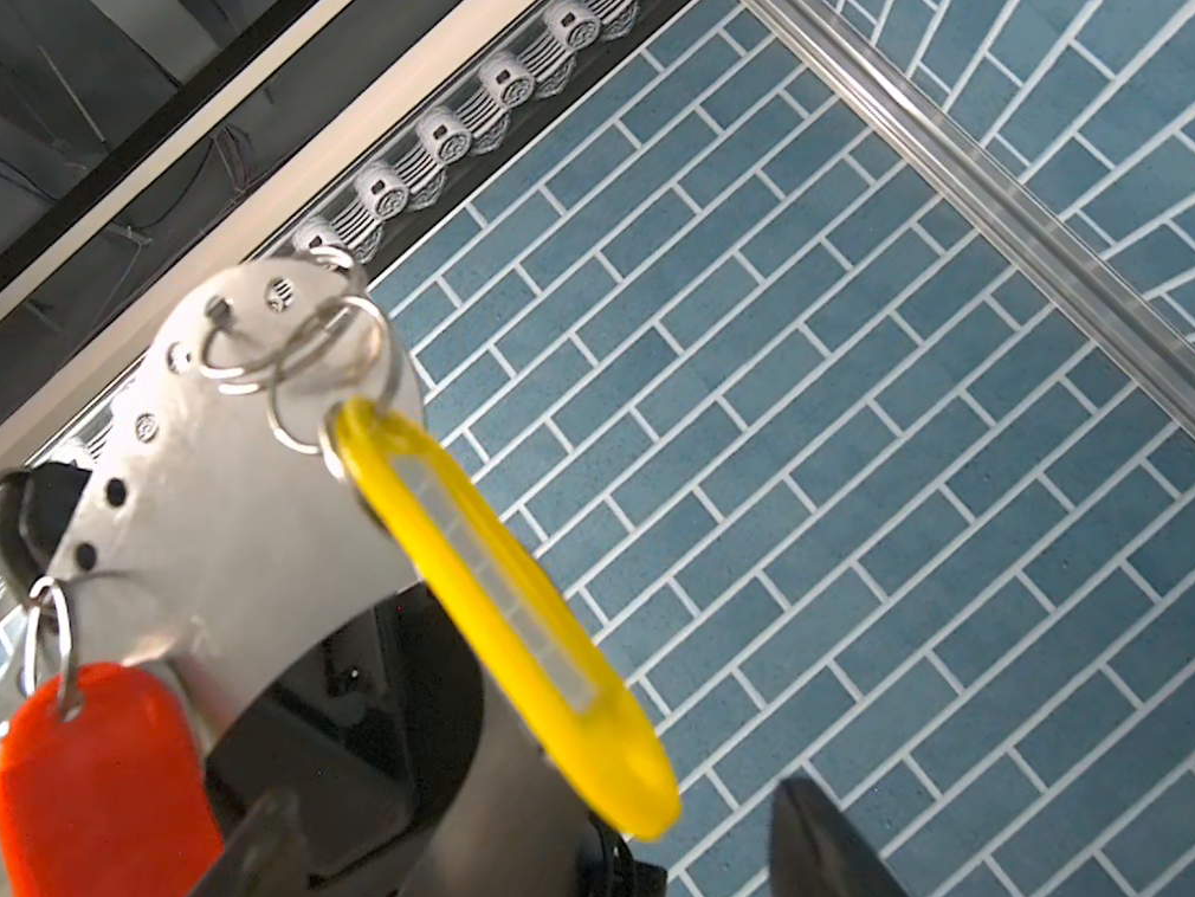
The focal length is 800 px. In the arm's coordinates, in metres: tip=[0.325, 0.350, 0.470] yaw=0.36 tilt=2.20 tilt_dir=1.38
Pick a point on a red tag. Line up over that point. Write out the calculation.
Red tag: at (98, 814)
Where the gripper would land: (520, 822)
Error right in the image ≈ -0.040 m
Error up in the image ≈ 0.000 m
Image right, in the arm's axes = (cos(yaw), sin(yaw)) = (cos(0.36), sin(0.36)) = (0.936, 0.352)
Image up, in the arm's axes = (-sin(yaw), cos(yaw)) = (-0.352, 0.936)
Move = error right × image right + error up × image up = -0.040 × (0.936, 0.352) + 0.000 × (-0.352, 0.936) = (-0.037, -0.014) m
Target = tip + move = (0.325, 0.350) + (-0.037, -0.014) = (0.288, 0.336) m
Length of the move = √((-0.037)² + (-0.014)²) = 0.040 m
Already lined up (within 0.02 m)? 0.040 ≥ 0.02, so no
